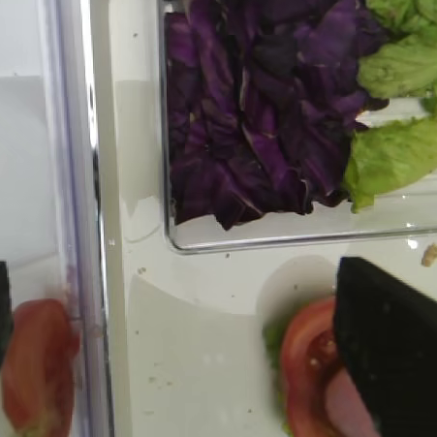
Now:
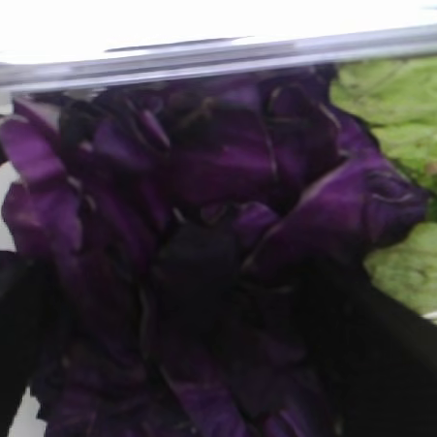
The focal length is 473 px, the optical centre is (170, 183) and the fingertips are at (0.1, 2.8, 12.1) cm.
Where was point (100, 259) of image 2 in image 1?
[222, 50]
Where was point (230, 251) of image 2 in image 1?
[290, 49]
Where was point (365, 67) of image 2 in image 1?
out of view
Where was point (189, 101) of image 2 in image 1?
out of view
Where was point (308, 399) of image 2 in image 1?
[323, 151]
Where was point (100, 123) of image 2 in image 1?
out of view
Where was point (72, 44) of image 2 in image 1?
out of view
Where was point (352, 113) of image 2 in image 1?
out of view
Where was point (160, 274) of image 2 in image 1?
[257, 56]
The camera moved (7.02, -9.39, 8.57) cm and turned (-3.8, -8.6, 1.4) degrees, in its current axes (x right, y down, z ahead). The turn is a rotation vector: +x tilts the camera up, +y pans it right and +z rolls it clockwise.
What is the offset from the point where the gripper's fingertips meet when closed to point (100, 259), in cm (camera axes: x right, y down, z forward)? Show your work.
In image 1: (222, 50)
Lens distortion: small
With the camera's turn undone = (222, 50) rotated by (3.8, 8.6, -1.4) degrees = (294, 9)
Disparity in y = 9 - 259 = -250 px
Pixels from centre = 9 - 183 = -174 px
Depth = (focal length * move down - pixels from centre * move ahead) / disparity = (473 * (-9.39) - (-174) * 8.57) / (-250) = (-4441.47 - (-1491.18)) / (-250) = -2950.29 / (-250) = 11.8 cm
Right of the camera = (x - centre x) * depth / focal length = (100 - 170) * 11.8 / 473 = -1.7 cm
Down from the camera = (y - centre y) * depth / focal length = (259 - 183) * 11.8 / 473 = 1.9 cm
From the fingertips = (right, down, depth) - fingertips = (-1.7, 1.9, 11.8) - (0.1, 2.8, 12.1) = (-1.8, -0.9, -0.3) cm
Between the fingers? yes
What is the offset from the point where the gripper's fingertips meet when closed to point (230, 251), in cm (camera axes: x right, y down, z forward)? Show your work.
In image 1: (290, 49)
Lens distortion: small
With the camera's turn undone = (290, 49) rotated by (3.8, 8.6, -1.4) degrees = (369, 2)
Disparity in y = 2 - 251 = -249 px
Pixels from centre = 2 - 183 = -181 px
Depth = (focal length * move down - pixels from centre * move ahead) / disparity = (473 * (-9.39) - (-181) * 8.57) / (-249) = (-4441.47 - (-1551.17)) / (-249) = -2890.3 / (-249) = 11.6 cm
Right of the camera = (x - centre x) * depth / focal length = (230 - 170) * 11.6 / 473 = 1.5 cm
Down from the camera = (y - centre y) * depth / focal length = (251 - 183) * 11.6 / 473 = 1.7 cm
From the fingertips = (right, down, depth) - fingertips = (1.5, 1.7, 11.6) - (0.1, 2.8, 12.1) = (1.4, -1.1, -0.5) cm
Between the fingers? maybe
